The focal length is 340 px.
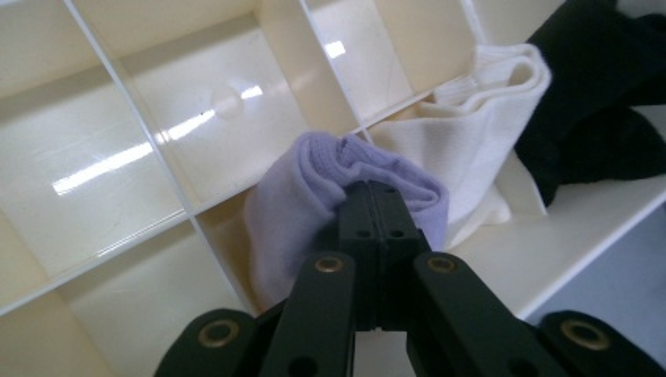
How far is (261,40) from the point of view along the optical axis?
0.14 metres

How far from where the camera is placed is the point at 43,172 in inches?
4.73

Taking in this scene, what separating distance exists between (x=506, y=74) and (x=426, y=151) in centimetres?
3.4

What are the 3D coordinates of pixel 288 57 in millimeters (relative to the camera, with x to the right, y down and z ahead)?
(-18, -51, 133)

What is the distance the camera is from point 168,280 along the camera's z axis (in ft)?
0.44

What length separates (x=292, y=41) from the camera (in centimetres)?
12.1

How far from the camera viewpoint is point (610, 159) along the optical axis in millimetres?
134

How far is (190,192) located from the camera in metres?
0.14

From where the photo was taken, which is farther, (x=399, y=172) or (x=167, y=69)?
(x=167, y=69)

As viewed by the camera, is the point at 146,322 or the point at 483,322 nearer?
the point at 483,322

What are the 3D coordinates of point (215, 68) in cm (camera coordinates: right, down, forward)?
(-4.8, -4.9, 13.8)

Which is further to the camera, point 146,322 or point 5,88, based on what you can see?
point 146,322

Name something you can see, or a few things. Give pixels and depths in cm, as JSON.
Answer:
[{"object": "lilac sock", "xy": [314, 189], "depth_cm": 8.4}, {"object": "folded white sock", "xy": [478, 132], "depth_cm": 10.6}, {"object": "black sock", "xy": [605, 102], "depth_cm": 11.0}]

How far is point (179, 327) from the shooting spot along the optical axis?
136 millimetres

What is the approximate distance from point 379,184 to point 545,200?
0.274 feet

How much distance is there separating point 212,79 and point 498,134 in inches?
4.32

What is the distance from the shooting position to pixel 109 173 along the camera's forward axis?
0.13 m
